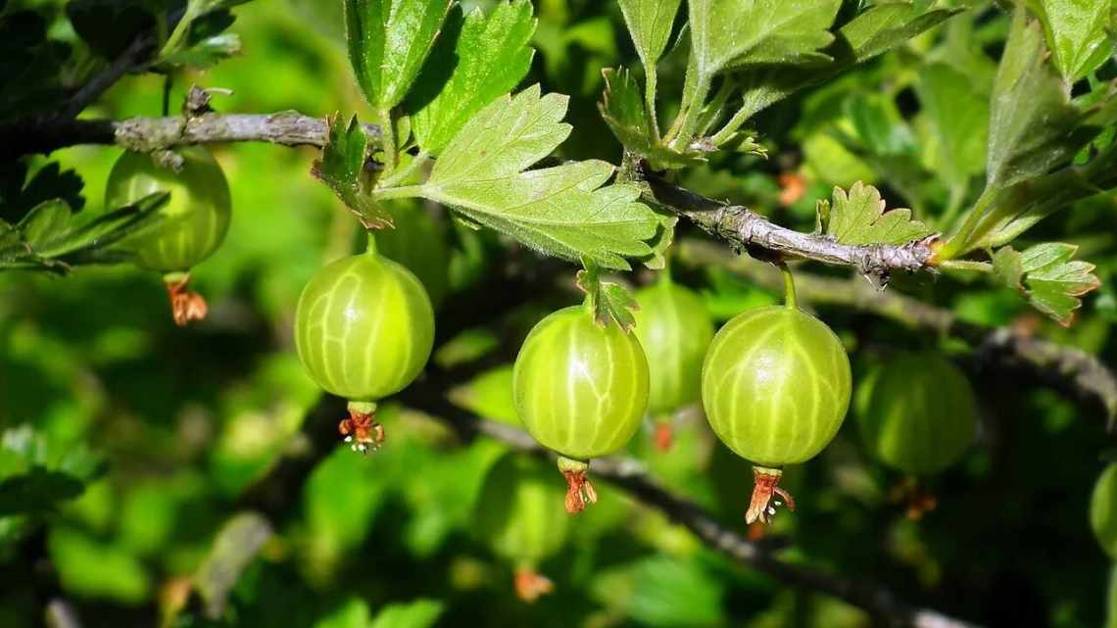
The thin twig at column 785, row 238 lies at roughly 18.9 centimeters from the camera.
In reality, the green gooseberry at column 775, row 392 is 1.7 centimeters wide.
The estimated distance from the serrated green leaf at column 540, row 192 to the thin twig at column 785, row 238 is 2.8 centimeters.
